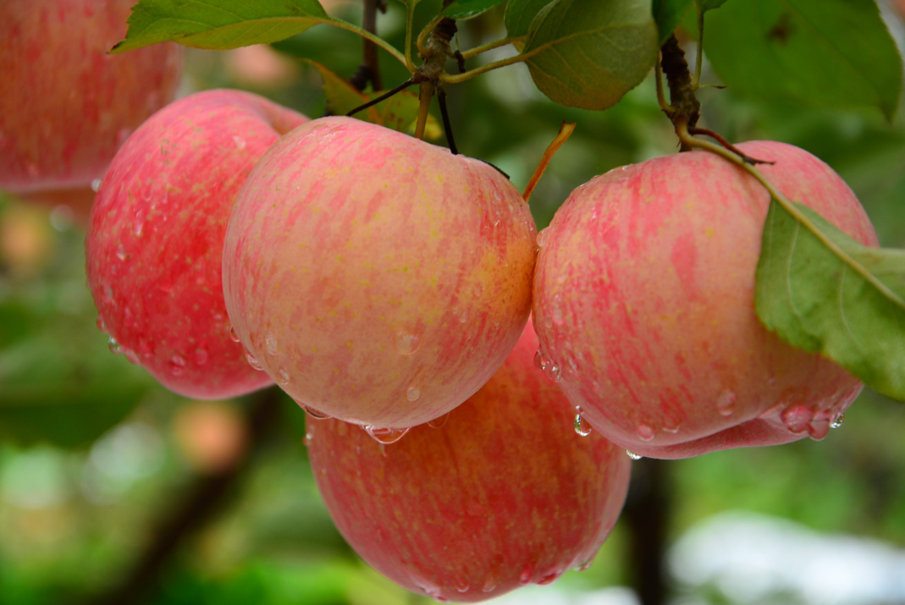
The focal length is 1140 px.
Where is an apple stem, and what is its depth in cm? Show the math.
Location: (548, 157)
Edges: (523, 197), (571, 122)
Apparent span = sqrt((571 - 523)^2 + (197 - 122)^2) = 89 px
Physical span: about 2.4 cm
Distance = focal length * physical span / apparent span = 1140 * 2.4 / 89 = 30.7 cm
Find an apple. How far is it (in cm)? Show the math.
Location: (683, 305)
Edges: (664, 158), (703, 451)
Apparent span = sqrt((703 - 664)^2 + (451 - 158)^2) = 296 px
Physical span: about 7.1 cm
Distance = focal length * physical span / apparent span = 1140 * 7.1 / 296 = 27.3 cm
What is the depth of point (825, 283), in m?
0.27
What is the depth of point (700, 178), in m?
0.27
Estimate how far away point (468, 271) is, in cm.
27.6
